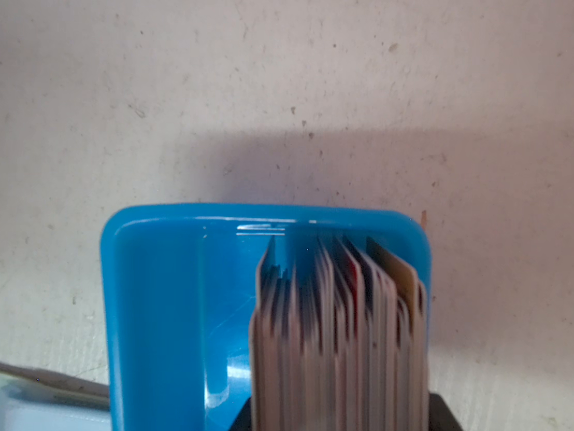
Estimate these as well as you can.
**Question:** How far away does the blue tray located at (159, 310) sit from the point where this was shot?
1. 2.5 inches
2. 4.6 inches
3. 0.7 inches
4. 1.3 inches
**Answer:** 2. 4.6 inches

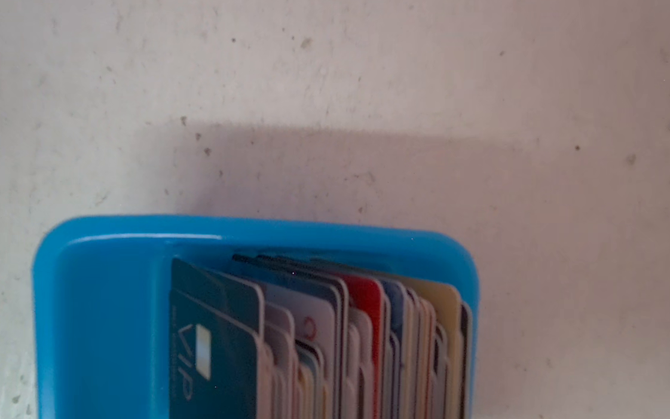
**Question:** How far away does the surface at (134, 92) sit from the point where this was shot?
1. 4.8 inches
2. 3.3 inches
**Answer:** 1. 4.8 inches

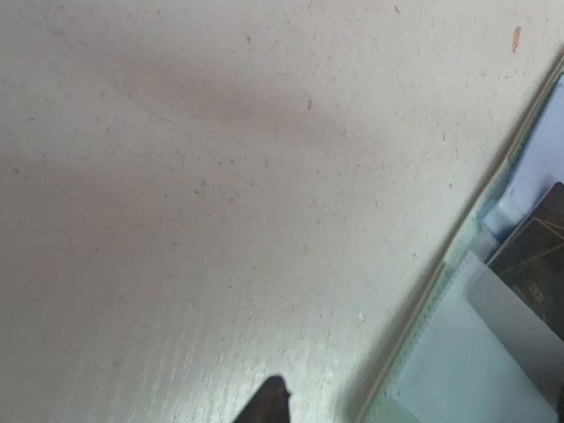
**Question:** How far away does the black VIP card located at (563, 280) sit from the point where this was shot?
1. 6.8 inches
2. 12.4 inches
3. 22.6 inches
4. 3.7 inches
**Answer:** 1. 6.8 inches

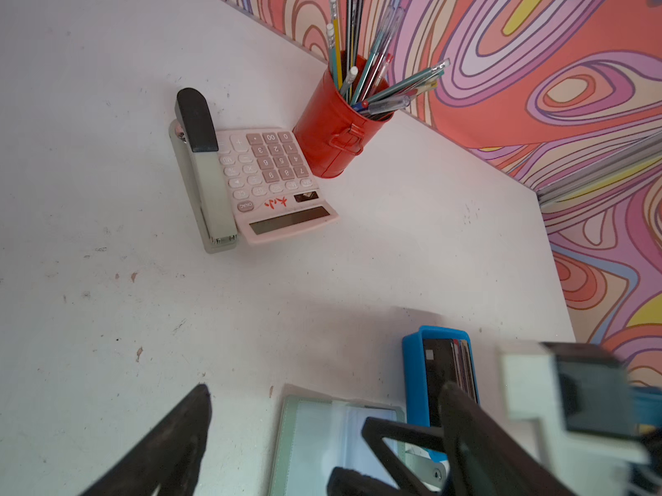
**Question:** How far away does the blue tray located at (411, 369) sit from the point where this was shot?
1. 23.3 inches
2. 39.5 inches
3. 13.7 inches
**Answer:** 3. 13.7 inches

